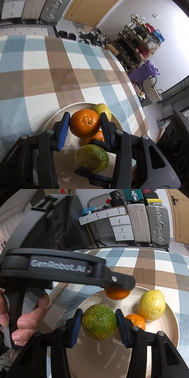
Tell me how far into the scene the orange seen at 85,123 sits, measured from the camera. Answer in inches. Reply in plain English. Approximately 4.1 in.
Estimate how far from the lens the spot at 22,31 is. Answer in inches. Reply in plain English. It's about 24.5 in away.
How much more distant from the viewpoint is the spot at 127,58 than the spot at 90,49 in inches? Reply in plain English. 41.3 in, approximately.
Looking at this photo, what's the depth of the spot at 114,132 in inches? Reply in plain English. 3.4 in.
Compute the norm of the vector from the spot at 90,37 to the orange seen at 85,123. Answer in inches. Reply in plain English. Close to 61.2 in.
